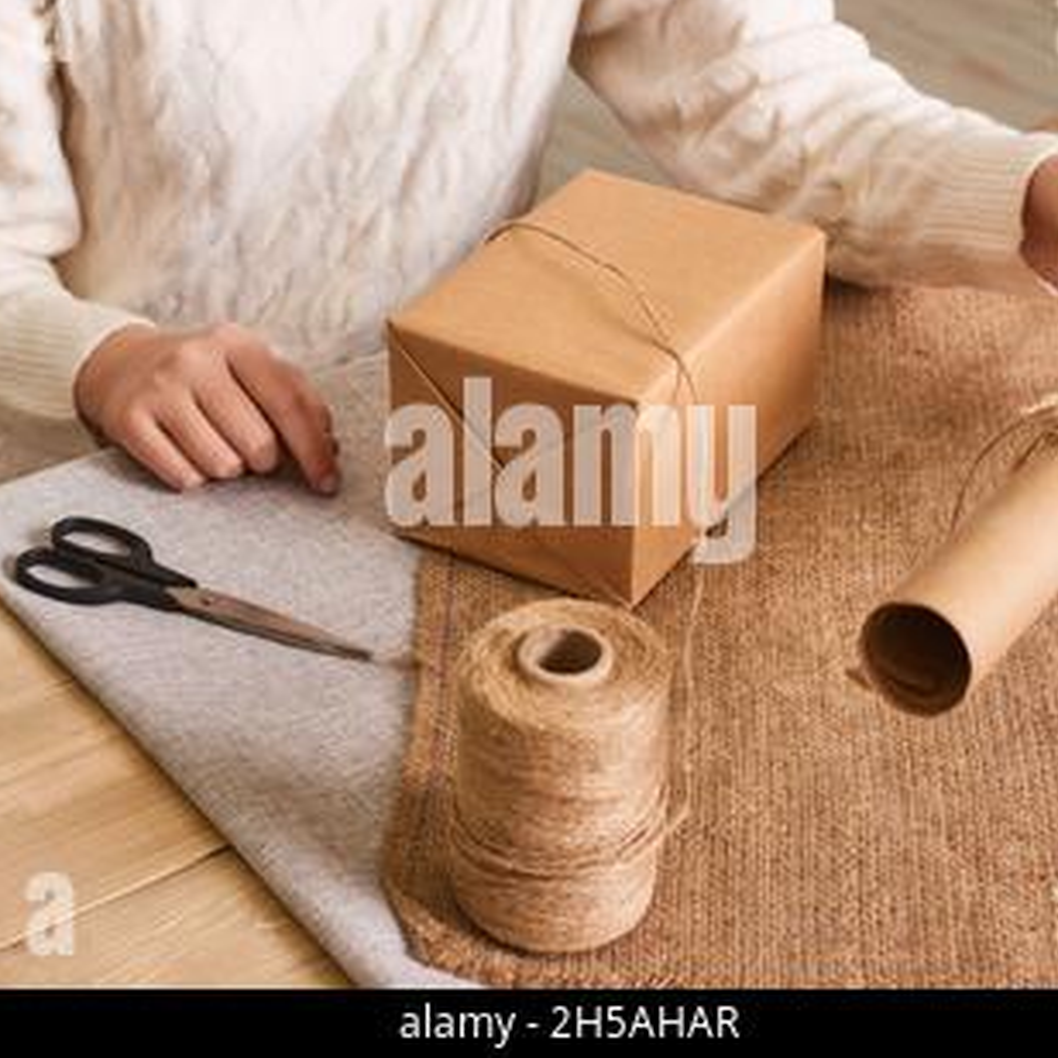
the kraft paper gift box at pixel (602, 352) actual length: 0.24 m
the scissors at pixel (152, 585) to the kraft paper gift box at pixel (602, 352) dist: 0.24 m
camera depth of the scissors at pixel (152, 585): 1.43 m
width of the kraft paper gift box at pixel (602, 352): 0.17 m
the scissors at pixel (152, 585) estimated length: 0.17 m
